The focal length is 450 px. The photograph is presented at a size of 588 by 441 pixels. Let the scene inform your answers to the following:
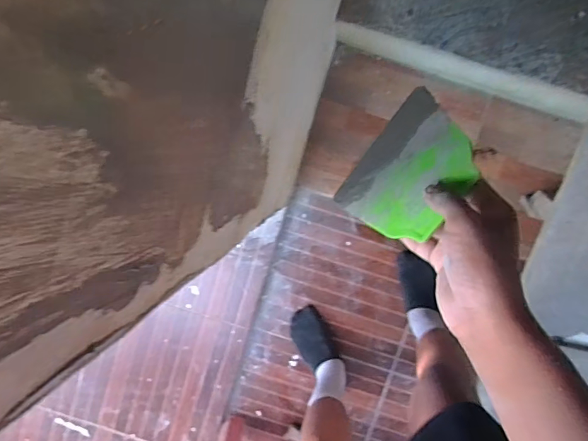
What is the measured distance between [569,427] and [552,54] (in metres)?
0.828

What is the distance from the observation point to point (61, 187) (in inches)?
6.36

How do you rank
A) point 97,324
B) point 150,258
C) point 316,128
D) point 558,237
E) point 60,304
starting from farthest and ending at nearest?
1. point 316,128
2. point 558,237
3. point 150,258
4. point 97,324
5. point 60,304

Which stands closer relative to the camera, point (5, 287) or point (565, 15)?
point (5, 287)

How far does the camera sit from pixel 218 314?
1.174 m

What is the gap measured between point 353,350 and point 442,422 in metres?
0.668

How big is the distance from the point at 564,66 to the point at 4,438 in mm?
1668

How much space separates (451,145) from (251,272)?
85.0 cm

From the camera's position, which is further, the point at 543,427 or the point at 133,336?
the point at 133,336

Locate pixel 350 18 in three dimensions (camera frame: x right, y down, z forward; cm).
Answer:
(11.6, -41.4, 91.8)

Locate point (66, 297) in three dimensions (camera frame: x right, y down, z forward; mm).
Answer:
(-95, 32, 192)

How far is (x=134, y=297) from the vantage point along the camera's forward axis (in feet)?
0.902

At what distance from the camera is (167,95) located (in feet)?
0.776

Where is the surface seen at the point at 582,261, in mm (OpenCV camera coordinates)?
(661, 93, 1004)

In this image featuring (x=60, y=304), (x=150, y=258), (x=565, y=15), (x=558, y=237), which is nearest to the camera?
(x=60, y=304)

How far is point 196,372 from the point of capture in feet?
3.978

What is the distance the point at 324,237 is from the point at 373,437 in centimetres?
57.5

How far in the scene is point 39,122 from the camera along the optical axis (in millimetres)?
139

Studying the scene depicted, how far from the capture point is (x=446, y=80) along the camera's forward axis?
1.074 metres

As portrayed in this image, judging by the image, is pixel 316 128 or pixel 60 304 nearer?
pixel 60 304

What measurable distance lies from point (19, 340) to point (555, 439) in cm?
30.0

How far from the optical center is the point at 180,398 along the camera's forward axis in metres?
1.229

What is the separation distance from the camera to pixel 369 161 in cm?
41.2
